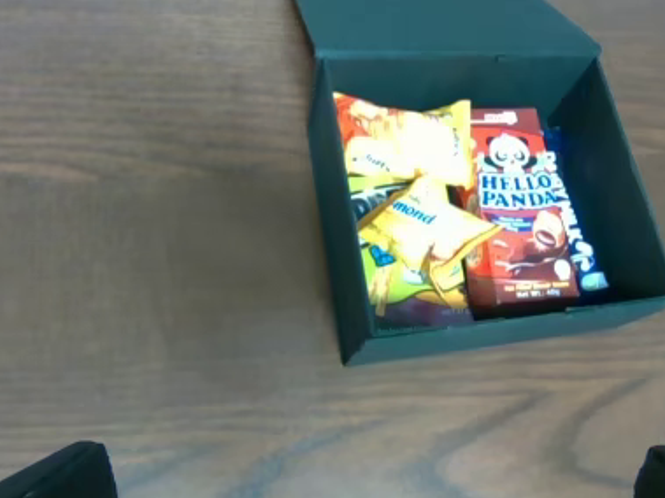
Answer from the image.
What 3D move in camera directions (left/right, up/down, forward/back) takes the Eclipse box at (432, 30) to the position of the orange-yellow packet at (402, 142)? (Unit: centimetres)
Left: 2.2 centimeters, then down: 8.4 centimeters, then back: 2.9 centimeters
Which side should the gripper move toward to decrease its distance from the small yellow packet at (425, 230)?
Right
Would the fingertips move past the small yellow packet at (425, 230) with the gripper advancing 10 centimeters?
No
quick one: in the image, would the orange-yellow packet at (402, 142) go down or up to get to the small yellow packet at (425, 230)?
Down
